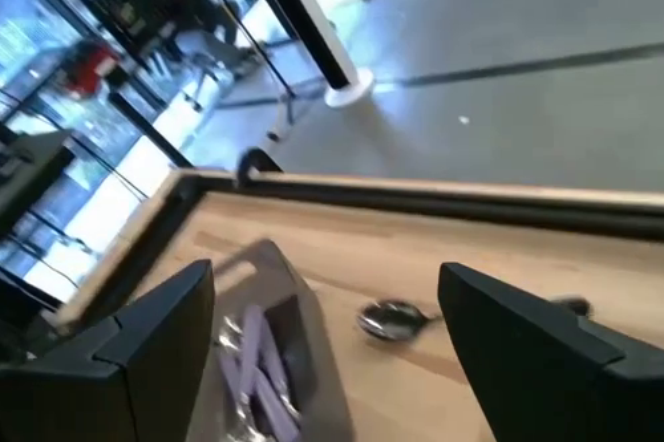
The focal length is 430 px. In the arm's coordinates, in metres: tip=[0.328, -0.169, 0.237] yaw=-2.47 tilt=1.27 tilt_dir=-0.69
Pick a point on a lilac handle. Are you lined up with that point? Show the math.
Lilac handle: pixel (278, 412)
Where the gripper would land, going straight down: below the image
Offset right in the image ≈ -0.182 m
Offset up in the image ≈ 0.087 m
Image right, in the arm's axes = (cos(yaw), sin(yaw)) = (cos(-2.47), sin(-2.47)) = (-0.783, -0.622)
Image up, in the arm's axes = (-sin(yaw), cos(yaw)) = (0.622, -0.783)
Move = offset right × image right + offset up × image up = -0.182 × (-0.783, -0.622) + 0.087 × (0.622, -0.783) = (0.197, 0.045) m
New position = tip + move = (0.328, -0.169) + (0.197, 0.045) = (0.525, -0.124) m
Length of the move = √(0.197² + 0.045²) = 0.202 m
Lined up (within 0.02 m)? 0.202 ≥ 0.02, so no
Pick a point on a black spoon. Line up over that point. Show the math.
Black spoon: pixel (389, 319)
Where the gripper would land, going straight down: below the image
Offset right in the image ≈ -0.069 m
Offset up in the image ≈ 0.140 m
Image right, in the arm's axes = (cos(yaw), sin(yaw)) = (cos(-2.47), sin(-2.47)) = (-0.783, -0.622)
Image up, in the arm's axes = (-sin(yaw), cos(yaw)) = (0.622, -0.783)
Move = offset right × image right + offset up × image up = -0.069 × (-0.783, -0.622) + 0.140 × (0.622, -0.783) = (0.141, -0.067) m
New position = tip + move = (0.328, -0.169) + (0.141, -0.067) = (0.469, -0.236) m
Length of the move = √(0.141² + (-0.067)²) = 0.156 m
Already lined up (within 0.02 m)? 0.156 ≥ 0.02, so no
